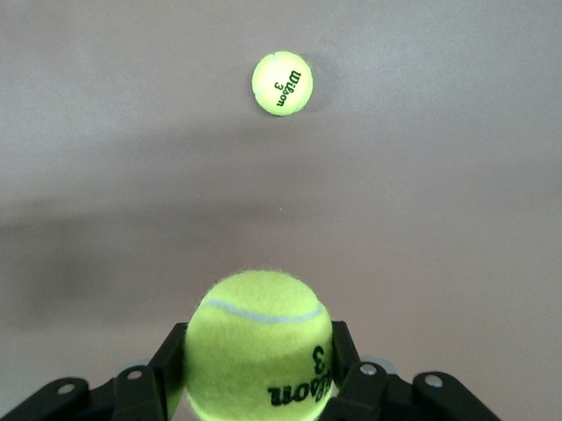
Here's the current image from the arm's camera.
closer: point (x=318, y=332) or point (x=38, y=249)	Point (x=318, y=332)
point (x=318, y=332) ↔ point (x=232, y=62) distance	36.8 cm
point (x=38, y=249) distance from point (x=314, y=137)	46.2 cm
estimated 3D distance, point (x=134, y=291) to point (x=223, y=272)	15.3 cm
distance from camera to point (x=314, y=137)	43.0 cm
camera depth of point (x=299, y=373)	12.4 cm
depth of point (x=232, y=62)	41.1 cm
